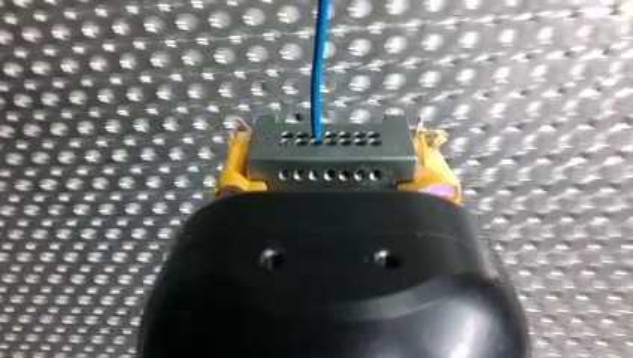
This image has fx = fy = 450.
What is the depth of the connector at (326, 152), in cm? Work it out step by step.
True size ≈ 4.7 cm
Endpoints: (248, 152), (415, 154)
Size in pixels = √((415 − 248)² + (154 − 152)²) = 167 px
Depth = focal length × true size / size in pixels = 450 × 4.7 / 167 = 12.7 cm
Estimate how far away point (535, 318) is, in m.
0.317
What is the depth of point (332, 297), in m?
0.068
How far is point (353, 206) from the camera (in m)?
0.085
